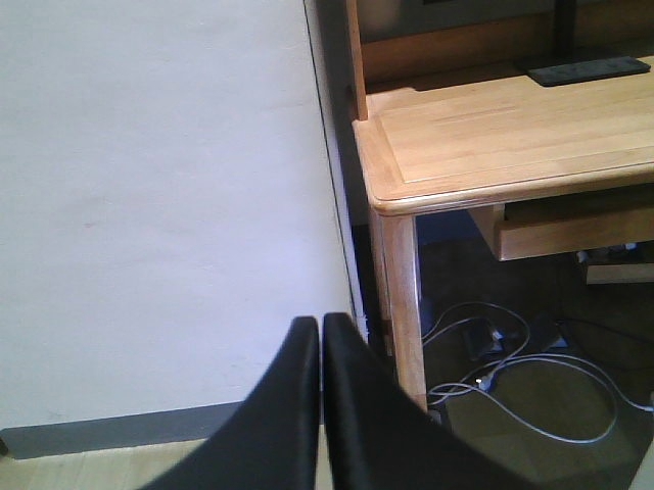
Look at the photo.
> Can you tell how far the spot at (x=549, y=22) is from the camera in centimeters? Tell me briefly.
The spot at (x=549, y=22) sits about 95.9cm away.
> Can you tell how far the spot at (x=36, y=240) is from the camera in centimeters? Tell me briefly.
The spot at (x=36, y=240) sits about 95.9cm away.
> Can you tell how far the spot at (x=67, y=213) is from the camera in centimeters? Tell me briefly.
The spot at (x=67, y=213) sits about 92.9cm away.
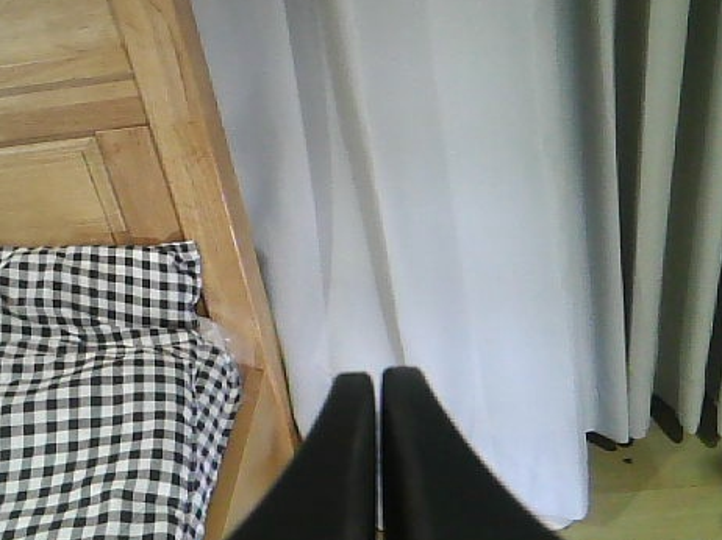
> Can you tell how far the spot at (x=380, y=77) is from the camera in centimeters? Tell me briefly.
The spot at (x=380, y=77) sits about 87.3cm away.
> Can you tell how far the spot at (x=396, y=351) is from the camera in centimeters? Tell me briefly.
The spot at (x=396, y=351) sits about 103.7cm away.
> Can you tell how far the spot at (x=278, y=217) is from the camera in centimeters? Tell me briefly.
The spot at (x=278, y=217) sits about 101.2cm away.
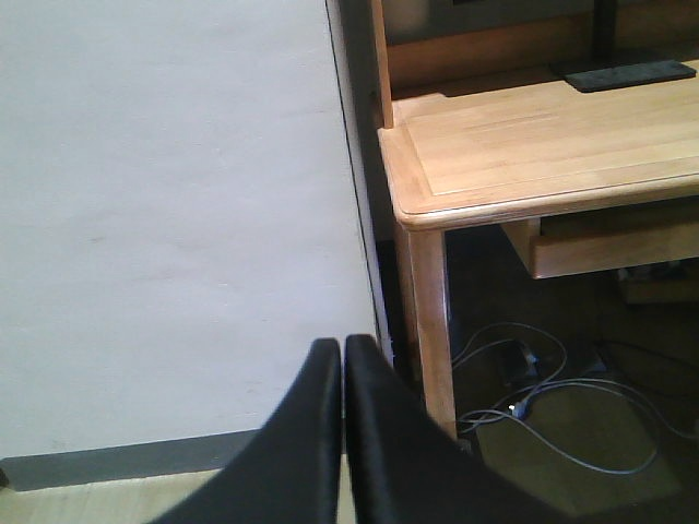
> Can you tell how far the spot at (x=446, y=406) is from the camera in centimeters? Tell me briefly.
The spot at (x=446, y=406) sits about 76.2cm away.
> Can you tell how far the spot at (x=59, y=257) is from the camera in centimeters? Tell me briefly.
The spot at (x=59, y=257) sits about 96.2cm away.
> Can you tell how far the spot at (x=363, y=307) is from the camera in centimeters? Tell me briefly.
The spot at (x=363, y=307) sits about 101.9cm away.
